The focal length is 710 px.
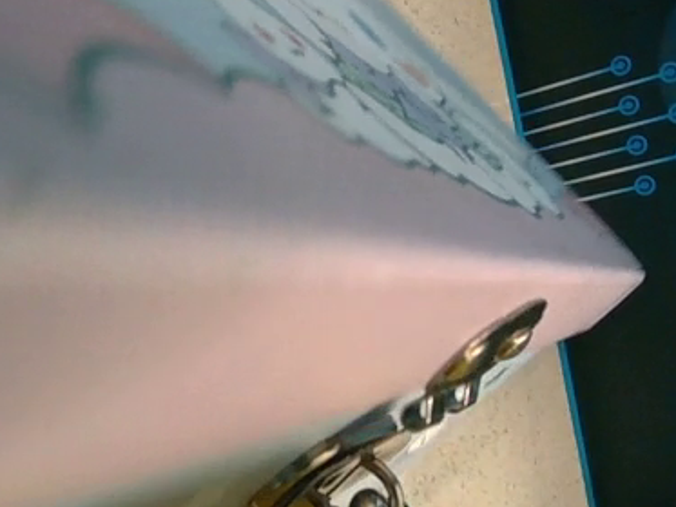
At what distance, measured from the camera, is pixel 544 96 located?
2.180ft

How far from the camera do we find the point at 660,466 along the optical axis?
2.010ft

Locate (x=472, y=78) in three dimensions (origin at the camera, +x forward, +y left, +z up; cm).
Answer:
(52.5, -9.9, 12.9)

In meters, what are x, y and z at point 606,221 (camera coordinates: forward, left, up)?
(0.637, -0.246, 0.029)

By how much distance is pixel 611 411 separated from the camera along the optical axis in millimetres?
633

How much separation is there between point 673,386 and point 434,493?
0.376m

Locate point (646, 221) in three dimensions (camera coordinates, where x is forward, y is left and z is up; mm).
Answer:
(620, -276, 29)

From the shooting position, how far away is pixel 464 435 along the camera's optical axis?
1.235 feet

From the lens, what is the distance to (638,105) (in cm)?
62.3

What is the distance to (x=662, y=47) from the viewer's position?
614 mm

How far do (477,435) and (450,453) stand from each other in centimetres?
4.3

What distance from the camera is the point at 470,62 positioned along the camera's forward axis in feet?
1.735

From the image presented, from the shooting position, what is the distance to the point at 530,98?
0.671 meters

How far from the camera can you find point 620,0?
631 mm
